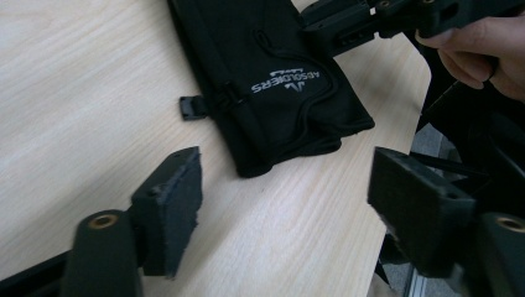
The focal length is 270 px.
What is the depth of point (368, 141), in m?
0.218
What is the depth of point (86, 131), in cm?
12.1
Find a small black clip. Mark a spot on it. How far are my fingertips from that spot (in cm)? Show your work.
Where the fingertips would meet: pixel (285, 166), depth ≈ 11.4 cm
Small black clip: pixel (193, 107), depth ≈ 14.8 cm
Forward = object depth - fingertip depth = 14.8 - 11.4 = 3.4 cm
Right of the fingertips ≈ -4.8 cm
Down from the fingertips ≈ -3.0 cm
Straight-line distance = √(forward² + right² + down²) = √(3.4² + (-4.8)² + (-3.0)²) = 6.6 cm
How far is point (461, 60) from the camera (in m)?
0.179
